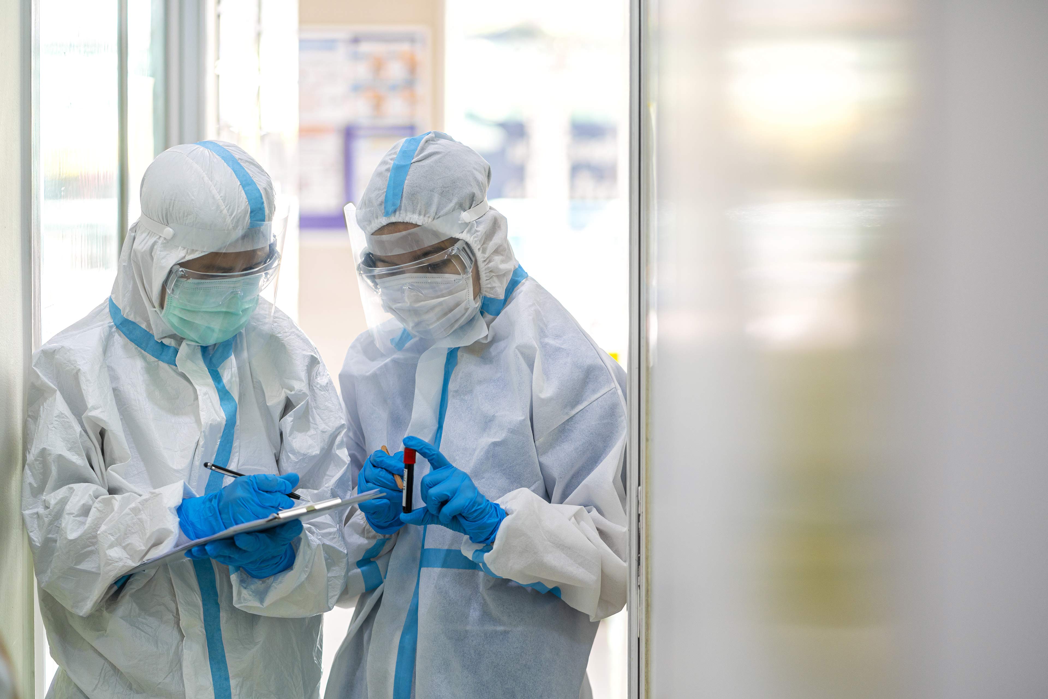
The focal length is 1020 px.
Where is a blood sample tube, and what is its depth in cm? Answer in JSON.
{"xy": [409, 478], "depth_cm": 120.9}
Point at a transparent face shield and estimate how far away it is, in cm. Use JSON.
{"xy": [220, 278], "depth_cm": 124.2}
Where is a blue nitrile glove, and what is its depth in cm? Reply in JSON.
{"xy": [236, 504], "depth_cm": 116.2}
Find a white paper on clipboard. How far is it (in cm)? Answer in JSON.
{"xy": [259, 526], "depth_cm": 112.5}
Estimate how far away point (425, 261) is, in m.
1.291
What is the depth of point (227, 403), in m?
1.255
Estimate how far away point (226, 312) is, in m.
1.258
